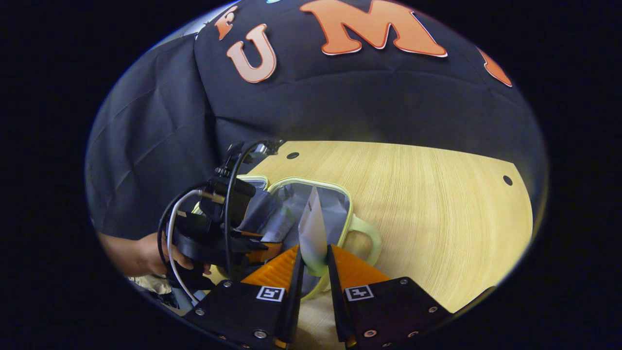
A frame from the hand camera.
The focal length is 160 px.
- Is it the surface at (246, 225) or the surface at (224, 113) that's closer to the camera?
= surface at (246, 225)
- Depth reading at the surface at (382, 174) in cm? Round it. Leave out the unit.
= 42
- Give me the depth of the surface at (336, 260). Answer in cm. Round it. Leave out the unit.
= 11
- I'd like the distance from the camera to the surface at (348, 140). Answer in cm. Round it. Leave out the unit.
= 58
- The surface at (248, 138) farther than the surface at (337, 286) by in cm? Round it. Leave out the unit.
= 73
- Estimate the real-world distance between the surface at (224, 113) and the surface at (246, 225). Answer in cm. Round it. Leave out the unit.
= 77
- Estimate the real-world distance between the surface at (248, 138) and the surface at (336, 260). Answer in cm. Round it. Leave out the unit.
= 86
